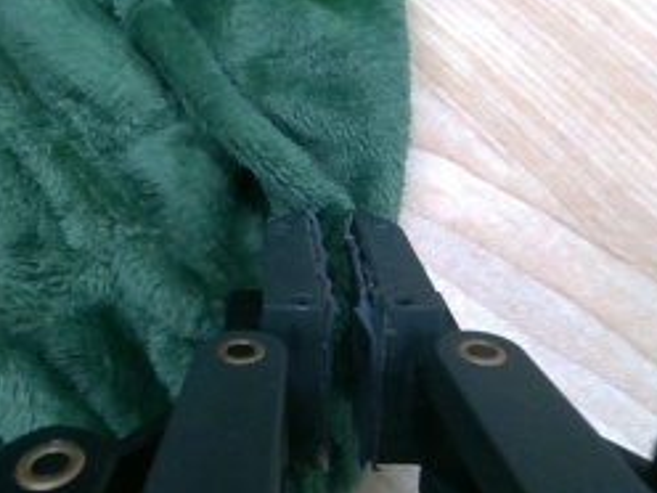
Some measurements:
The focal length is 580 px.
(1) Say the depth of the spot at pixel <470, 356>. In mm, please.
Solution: 71
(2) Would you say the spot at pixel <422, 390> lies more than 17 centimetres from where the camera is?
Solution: nope
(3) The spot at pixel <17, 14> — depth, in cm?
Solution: 10.1
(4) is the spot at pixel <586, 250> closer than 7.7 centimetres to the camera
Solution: nope
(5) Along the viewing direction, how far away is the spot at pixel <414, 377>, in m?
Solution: 0.076
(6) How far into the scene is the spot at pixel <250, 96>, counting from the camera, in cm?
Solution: 9.7
